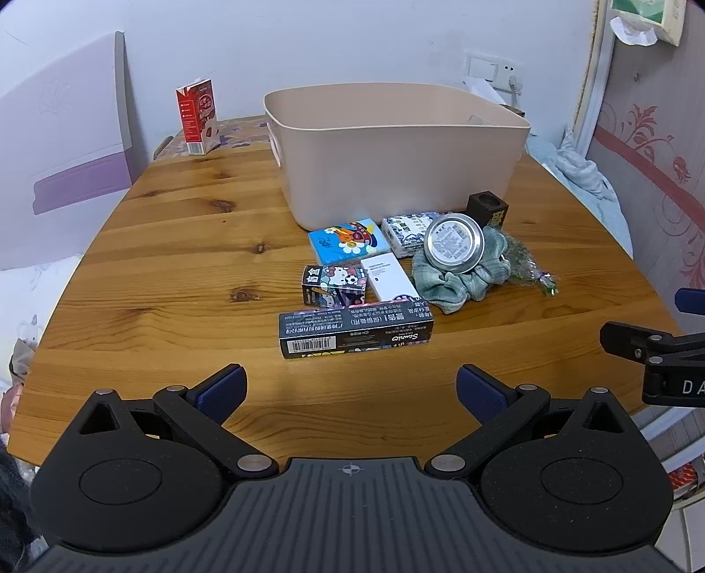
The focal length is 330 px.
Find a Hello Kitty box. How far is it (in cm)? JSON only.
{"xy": [329, 287], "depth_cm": 26.1}
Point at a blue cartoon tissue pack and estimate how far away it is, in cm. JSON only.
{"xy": [348, 243], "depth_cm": 30.0}
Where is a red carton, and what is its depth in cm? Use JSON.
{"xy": [197, 106], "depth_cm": 44.6}
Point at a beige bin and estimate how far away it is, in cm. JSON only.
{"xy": [358, 152], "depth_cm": 26.7}
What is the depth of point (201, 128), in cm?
47.8
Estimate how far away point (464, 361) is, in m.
0.242
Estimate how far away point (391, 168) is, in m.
0.289
